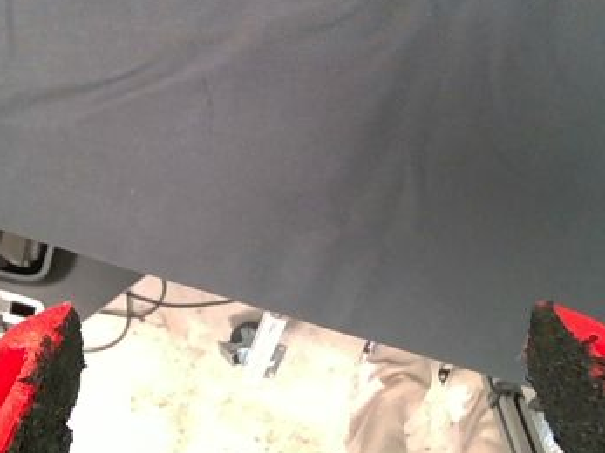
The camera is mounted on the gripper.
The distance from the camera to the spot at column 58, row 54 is 23.5 cm.
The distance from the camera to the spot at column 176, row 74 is 24.2 cm.
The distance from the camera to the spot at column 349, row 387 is 169.5 cm.
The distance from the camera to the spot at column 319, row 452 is 181.7 cm.
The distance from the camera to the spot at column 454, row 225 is 28.0 cm.
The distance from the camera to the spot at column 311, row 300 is 30.0 cm.
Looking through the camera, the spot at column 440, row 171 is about 26.6 cm away.
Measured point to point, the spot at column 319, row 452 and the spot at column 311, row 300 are 161.6 cm apart.
